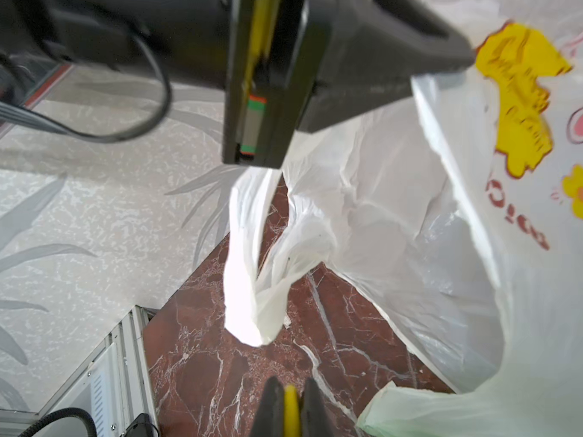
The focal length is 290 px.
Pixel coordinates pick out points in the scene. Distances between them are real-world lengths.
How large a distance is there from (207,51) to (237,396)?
0.39 metres

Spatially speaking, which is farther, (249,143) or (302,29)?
(249,143)

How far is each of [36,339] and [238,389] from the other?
427 millimetres

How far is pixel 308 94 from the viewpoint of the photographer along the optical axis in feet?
0.32

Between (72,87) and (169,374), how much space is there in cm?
42.4

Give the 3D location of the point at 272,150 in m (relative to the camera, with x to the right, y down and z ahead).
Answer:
(-0.008, -0.026, 0.119)

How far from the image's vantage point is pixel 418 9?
0.12 metres

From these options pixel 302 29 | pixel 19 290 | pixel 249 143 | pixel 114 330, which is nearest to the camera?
pixel 302 29

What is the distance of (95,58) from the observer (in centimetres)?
8.7

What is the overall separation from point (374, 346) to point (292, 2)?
12.29 inches

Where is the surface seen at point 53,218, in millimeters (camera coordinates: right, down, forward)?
(-384, 0, 459)

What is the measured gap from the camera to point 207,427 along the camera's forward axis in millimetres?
371

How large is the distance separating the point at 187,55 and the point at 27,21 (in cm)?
4.2

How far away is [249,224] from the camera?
0.538ft

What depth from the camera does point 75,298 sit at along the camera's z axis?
530 millimetres

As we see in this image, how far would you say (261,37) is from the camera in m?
0.08

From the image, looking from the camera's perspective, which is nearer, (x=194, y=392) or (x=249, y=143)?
(x=249, y=143)

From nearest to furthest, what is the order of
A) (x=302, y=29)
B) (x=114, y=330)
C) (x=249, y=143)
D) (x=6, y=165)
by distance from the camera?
(x=302, y=29)
(x=249, y=143)
(x=6, y=165)
(x=114, y=330)

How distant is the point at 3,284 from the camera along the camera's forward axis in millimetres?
459

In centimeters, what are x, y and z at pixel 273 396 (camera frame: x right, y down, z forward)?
(-0.5, 4.8, 8.2)

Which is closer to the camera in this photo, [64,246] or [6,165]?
[6,165]

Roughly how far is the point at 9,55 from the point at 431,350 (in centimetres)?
34.3

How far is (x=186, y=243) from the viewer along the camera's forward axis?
59.7 cm
